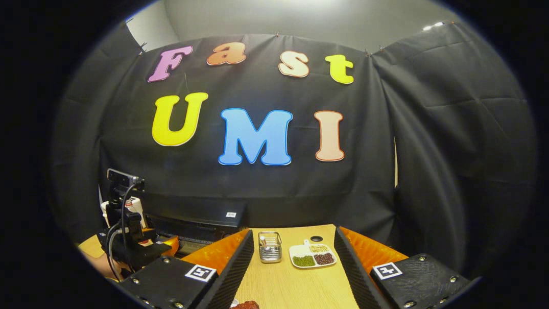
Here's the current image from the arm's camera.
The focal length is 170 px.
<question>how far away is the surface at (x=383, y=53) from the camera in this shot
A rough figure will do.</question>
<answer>758 mm</answer>
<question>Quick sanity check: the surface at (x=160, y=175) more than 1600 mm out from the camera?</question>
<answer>No</answer>
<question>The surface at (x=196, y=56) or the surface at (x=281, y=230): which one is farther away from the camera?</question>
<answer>The surface at (x=196, y=56)</answer>
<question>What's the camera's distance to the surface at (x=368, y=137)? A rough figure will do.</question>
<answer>775 mm</answer>
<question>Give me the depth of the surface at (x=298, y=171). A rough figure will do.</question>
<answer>742 mm</answer>
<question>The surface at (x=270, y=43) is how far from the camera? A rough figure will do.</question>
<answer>832 mm</answer>
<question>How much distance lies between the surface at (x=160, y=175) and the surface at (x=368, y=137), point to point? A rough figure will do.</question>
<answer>1122 mm</answer>
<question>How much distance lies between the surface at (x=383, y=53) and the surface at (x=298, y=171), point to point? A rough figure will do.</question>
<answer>1125 mm</answer>
